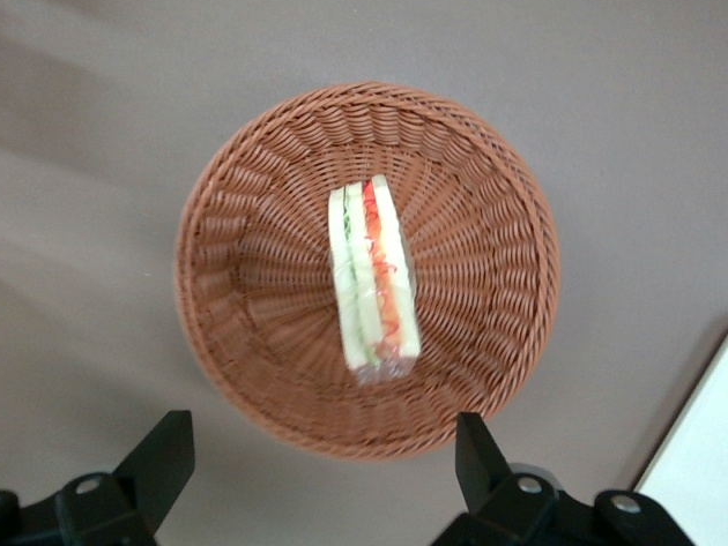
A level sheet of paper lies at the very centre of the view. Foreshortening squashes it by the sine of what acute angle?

80°

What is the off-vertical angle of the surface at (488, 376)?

28°

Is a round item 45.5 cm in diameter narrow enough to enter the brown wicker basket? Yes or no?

No

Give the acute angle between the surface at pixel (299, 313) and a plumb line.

85°

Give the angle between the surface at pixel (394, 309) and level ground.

34°

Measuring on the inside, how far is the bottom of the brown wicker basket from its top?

4.5 cm

